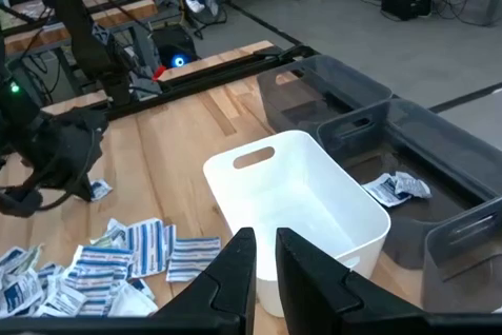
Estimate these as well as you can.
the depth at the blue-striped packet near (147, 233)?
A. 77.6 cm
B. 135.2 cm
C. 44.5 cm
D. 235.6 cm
C. 44.5 cm
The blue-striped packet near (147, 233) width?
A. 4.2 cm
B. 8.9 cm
A. 4.2 cm
